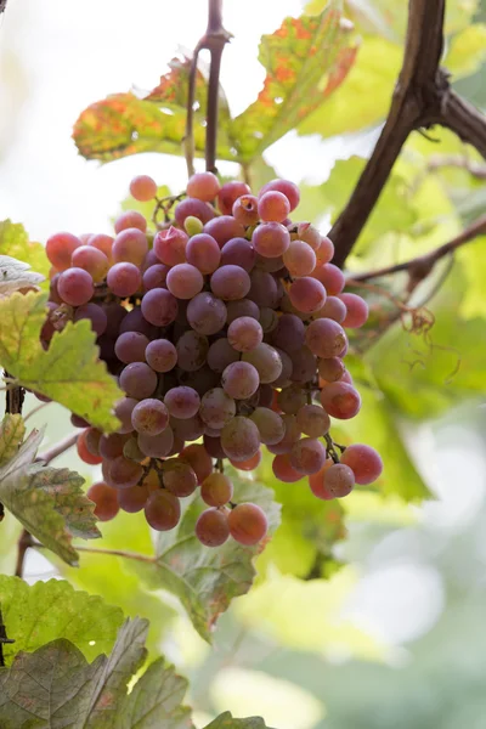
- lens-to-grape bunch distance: 466 millimetres
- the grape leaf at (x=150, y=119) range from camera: 617 millimetres
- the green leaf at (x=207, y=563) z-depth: 560 millimetres
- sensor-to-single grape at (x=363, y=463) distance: 491 millimetres
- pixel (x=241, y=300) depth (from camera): 467 millimetres
